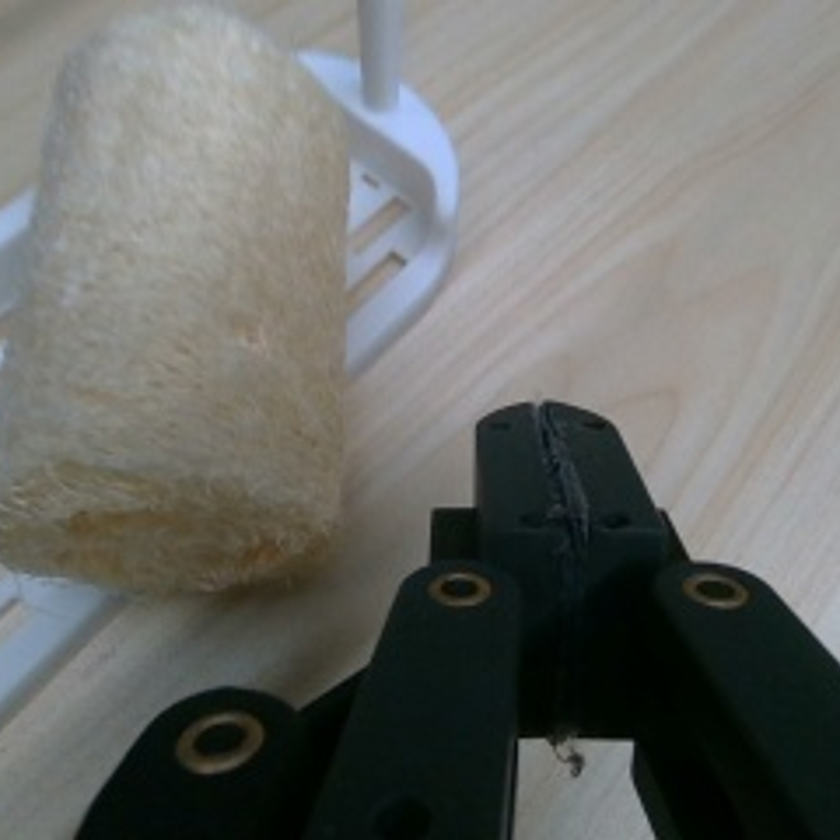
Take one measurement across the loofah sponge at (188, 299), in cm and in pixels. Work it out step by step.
Physical size ≈ 4.3 cm
Opposite edges: (31, 281), (344, 318)
Apparent size = √((344 - 31)² + (318 - 281)²) = 315 px
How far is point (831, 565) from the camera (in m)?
0.148
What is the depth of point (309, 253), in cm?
11.4
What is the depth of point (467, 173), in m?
0.174
